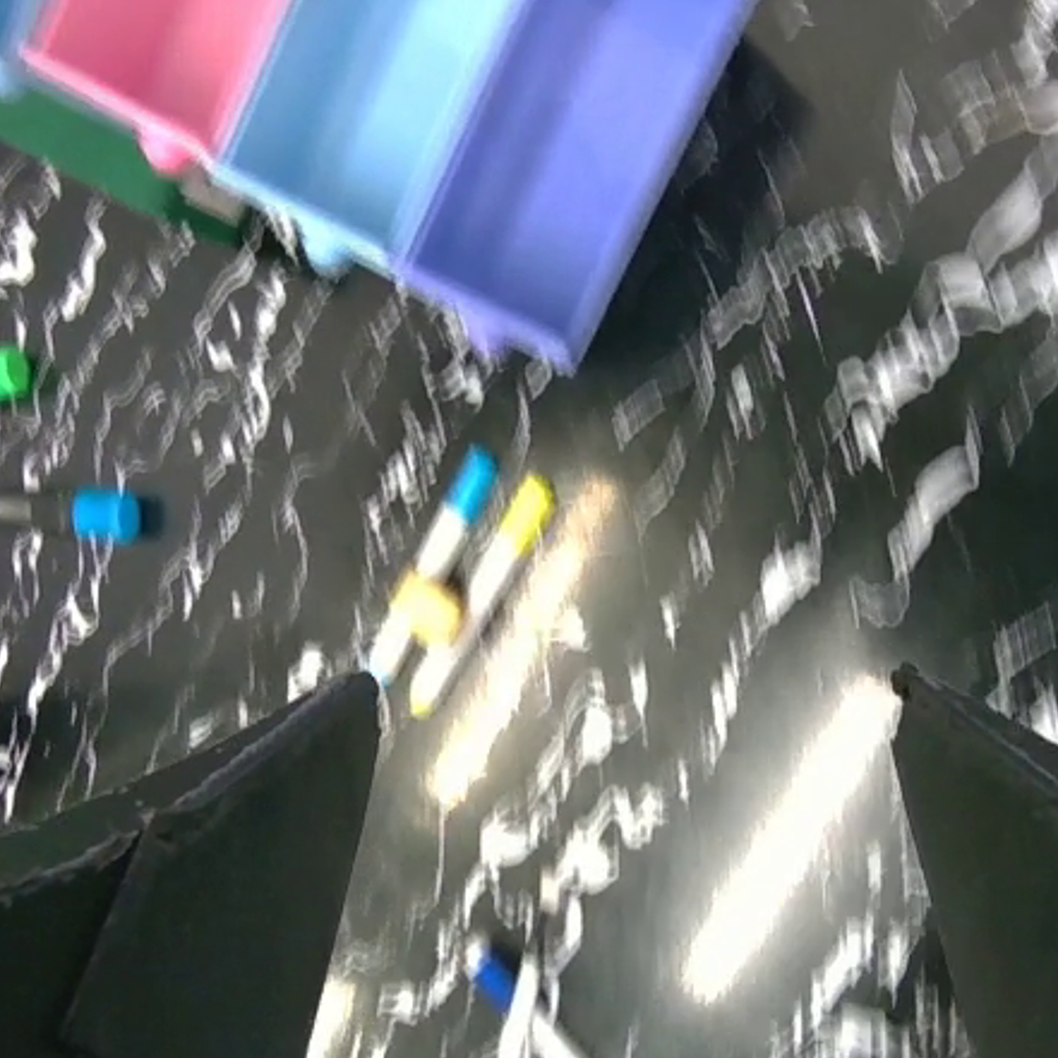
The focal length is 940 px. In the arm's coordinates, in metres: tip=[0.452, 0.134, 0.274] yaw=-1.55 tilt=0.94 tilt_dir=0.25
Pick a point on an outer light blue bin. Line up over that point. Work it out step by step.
Outer light blue bin: at (373, 80)
Spot straight below the gripper: (823, 633)
Error right in the picture ≈ -0.181 m
Error up in the picture ≈ 0.241 m
Picture right, in the arm's axes = (cos(yaw), sin(yaw)) = (cos(-1.55), sin(-1.55)) = (0.021, -1.000)
Picture up, in the arm's axes = (-sin(yaw), cos(yaw)) = (1.000, 0.021)
Move = error right * picture right + error up * picture up = -0.181 * (0.021, -1.000) + 0.241 * (1.000, 0.021) = (0.237, 0.186) m
Goal = tip + move = (0.452, 0.134) + (0.237, 0.186) = (0.689, 0.320) m
Length of the move = sqrt(0.237^2 + 0.186^2) = 0.301 m
Lined up to begin with (within 0.02 m)? 0.301 >= 0.02, so no
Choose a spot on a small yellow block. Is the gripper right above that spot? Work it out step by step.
Small yellow block: at (430, 608)
Spot straight below the gripper: (823, 633)
Error right in the picture ≈ -0.178 m
Error up in the picture ≈ 0.013 m
Picture right, in the arm's axes = (cos(yaw), sin(yaw)) = (cos(-1.55), sin(-1.55)) = (0.021, -1.000)
Picture up, in the arm's axes = (-sin(yaw), cos(yaw)) = (1.000, 0.021)
Move = error right * picture right + error up * picture up = -0.178 * (0.021, -1.000) + 0.013 * (1.000, 0.021) = (0.009, 0.178) m
Goal = tip + move = (0.452, 0.134) + (0.009, 0.178) = (0.461, 0.312) m
Length of the move = sqrt(0.009^2 + 0.178^2) = 0.178 m
Lined up (within 0.02 m)? 0.178 >= 0.02, so no
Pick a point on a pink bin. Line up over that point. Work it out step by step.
Pink bin: at (164, 58)
Spot straight below the gripper: (823, 633)
Error right in the picture ≈ -0.250 m
Error up in the picture ≈ 0.239 m
Picture right, in the arm's axes = (cos(yaw), sin(yaw)) = (cos(-1.55), sin(-1.55)) = (0.021, -1.000)
Picture up, in the arm's axes = (-sin(yaw), cos(yaw)) = (1.000, 0.021)
Move = error right * picture right + error up * picture up = -0.250 * (0.021, -1.000) + 0.239 * (1.000, 0.021) = (0.234, 0.255) m
Goal = tip + move = (0.452, 0.134) + (0.234, 0.255) = (0.686, 0.389) m
Length of the move = sqrt(0.234^2 + 0.255^2) = 0.346 m
Lined up to begin with (within 0.02 m)? 0.346 >= 0.02, so no
